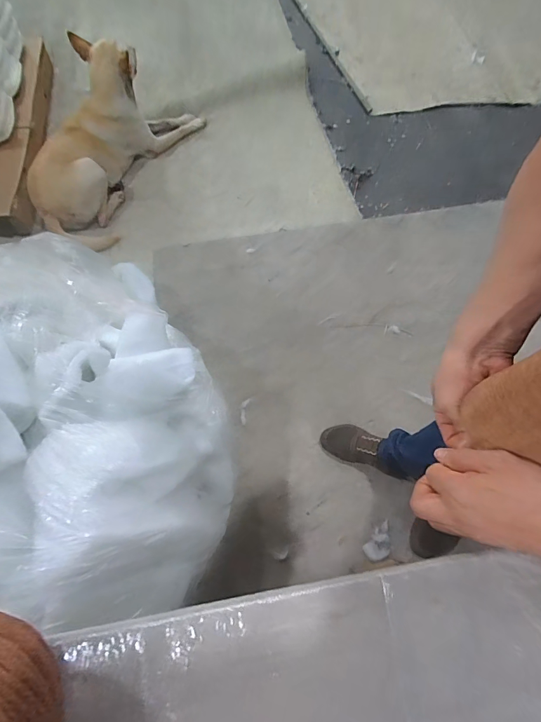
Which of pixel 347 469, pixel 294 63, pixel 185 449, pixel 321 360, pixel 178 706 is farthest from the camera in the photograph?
pixel 294 63

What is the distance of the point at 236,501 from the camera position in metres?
1.021

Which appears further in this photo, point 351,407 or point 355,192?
point 355,192

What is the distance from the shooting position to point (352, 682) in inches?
11.68

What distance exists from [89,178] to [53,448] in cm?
104.6

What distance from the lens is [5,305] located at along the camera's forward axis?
0.895 metres

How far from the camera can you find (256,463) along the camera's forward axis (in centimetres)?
105.7

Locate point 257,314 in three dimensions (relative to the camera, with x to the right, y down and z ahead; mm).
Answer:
(-45, -163, 1245)

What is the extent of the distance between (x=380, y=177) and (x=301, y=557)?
4.821 feet

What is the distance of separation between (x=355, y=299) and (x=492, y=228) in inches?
24.80

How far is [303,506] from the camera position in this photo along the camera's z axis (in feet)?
3.430

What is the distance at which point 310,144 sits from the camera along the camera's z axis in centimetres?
154.8

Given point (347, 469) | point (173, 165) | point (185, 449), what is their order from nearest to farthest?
point (185, 449)
point (347, 469)
point (173, 165)

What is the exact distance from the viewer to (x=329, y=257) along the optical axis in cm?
134.7

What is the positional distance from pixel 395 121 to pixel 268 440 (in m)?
1.543

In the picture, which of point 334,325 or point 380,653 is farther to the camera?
point 334,325

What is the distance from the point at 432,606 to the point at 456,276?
1.244 m

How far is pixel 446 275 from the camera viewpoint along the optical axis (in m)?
1.314

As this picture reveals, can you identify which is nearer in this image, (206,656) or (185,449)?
(206,656)

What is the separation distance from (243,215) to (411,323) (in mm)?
781

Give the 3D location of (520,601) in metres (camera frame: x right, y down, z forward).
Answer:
(0.220, 0.212, 0.315)

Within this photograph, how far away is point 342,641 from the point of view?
12.17 inches

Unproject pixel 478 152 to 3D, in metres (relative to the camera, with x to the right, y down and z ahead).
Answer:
(0.921, -0.921, 1.583)
